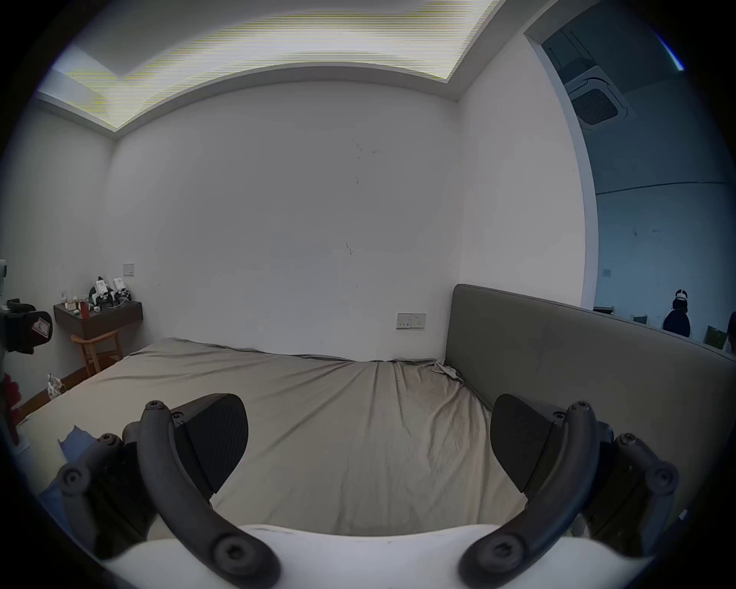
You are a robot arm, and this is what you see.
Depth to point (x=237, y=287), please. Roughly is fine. ~45 in
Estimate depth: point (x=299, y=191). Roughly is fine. ~44 in
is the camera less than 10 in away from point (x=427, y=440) no
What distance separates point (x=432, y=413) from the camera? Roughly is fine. ~31 in
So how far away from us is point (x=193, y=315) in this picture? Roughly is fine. ~45 in
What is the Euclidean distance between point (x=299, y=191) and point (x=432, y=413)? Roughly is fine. ~51 in
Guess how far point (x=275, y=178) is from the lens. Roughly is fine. ~43 in
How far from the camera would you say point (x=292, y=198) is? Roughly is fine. ~44 in
